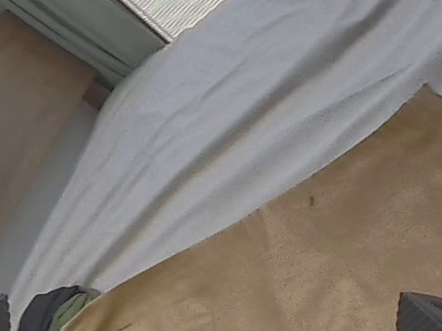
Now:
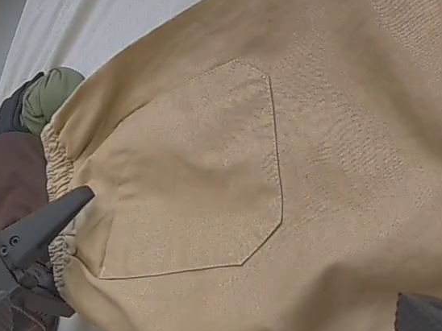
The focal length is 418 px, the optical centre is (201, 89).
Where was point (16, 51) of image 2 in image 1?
[60, 213]
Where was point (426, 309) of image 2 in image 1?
on the gripper
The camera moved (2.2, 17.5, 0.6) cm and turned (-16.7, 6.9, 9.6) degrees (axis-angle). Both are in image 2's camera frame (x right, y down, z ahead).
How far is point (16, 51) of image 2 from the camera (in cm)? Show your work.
In image 1: (60, 213)
Lens distortion: too large to triangulate
Estimated depth ≈ 96.8 cm
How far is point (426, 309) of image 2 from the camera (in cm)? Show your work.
In image 1: it moves with the camera, so can't triangulate
Estimated depth ≈ 7.8 cm
